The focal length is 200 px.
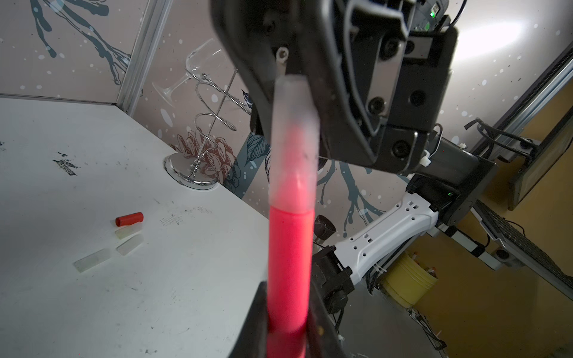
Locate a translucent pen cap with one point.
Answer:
(293, 139)

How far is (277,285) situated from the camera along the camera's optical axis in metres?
0.06

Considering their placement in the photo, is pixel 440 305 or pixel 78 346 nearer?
pixel 78 346

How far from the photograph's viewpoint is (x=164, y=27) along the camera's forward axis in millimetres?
635

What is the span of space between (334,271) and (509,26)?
0.69 meters

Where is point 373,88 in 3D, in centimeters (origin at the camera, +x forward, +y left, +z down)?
(8.6, -3.8, -3.4)

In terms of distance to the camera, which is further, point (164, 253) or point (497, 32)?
point (497, 32)

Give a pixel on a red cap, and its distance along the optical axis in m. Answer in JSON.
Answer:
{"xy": [129, 218], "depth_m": 0.355}

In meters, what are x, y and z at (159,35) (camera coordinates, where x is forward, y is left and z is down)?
(0.640, 0.401, -0.414)

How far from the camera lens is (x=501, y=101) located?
1.746ft

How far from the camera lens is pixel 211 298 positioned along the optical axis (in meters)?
0.34

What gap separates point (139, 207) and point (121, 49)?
0.51 meters

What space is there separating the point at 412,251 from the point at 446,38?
2.505 ft

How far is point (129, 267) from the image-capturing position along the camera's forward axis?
308 millimetres

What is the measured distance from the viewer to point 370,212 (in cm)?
66.3

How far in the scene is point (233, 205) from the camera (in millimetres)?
602

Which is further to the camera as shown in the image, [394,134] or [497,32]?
[497,32]

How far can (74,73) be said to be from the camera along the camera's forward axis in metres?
0.54

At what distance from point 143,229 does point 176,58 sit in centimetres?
53.4

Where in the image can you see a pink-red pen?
[290,263]
